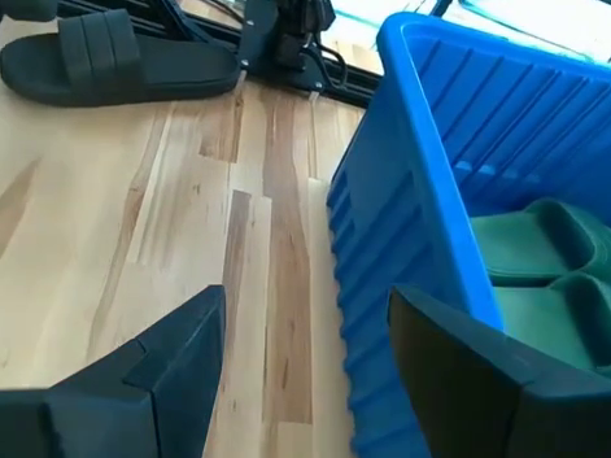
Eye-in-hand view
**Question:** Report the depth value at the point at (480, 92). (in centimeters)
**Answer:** 44.3 cm

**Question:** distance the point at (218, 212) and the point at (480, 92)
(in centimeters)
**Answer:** 29.5 cm

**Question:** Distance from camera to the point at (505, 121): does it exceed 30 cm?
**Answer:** yes

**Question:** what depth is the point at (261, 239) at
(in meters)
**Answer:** 0.438 m

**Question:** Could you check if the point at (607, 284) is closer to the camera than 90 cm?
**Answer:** yes

